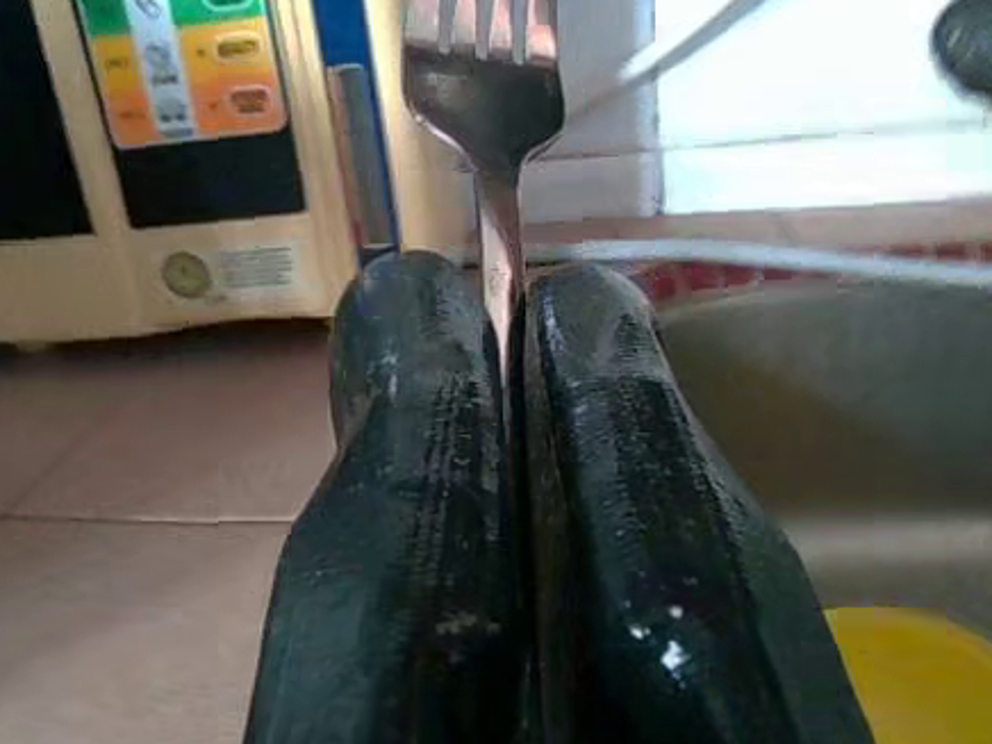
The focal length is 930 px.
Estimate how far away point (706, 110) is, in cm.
47.6
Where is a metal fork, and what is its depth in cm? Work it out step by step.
Position in the image: (490, 96)
Edge pixels: (411, 110), (562, 104)
Apparent size = sqrt((562 - 411)^2 + (110 - 104)^2) = 151 px
True size: about 2.1 cm
Distance from the camera = focal length * true size / apparent size = 930 * 2.1 / 151 = 12.9 cm
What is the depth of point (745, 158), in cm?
48.2
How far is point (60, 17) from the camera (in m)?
0.325
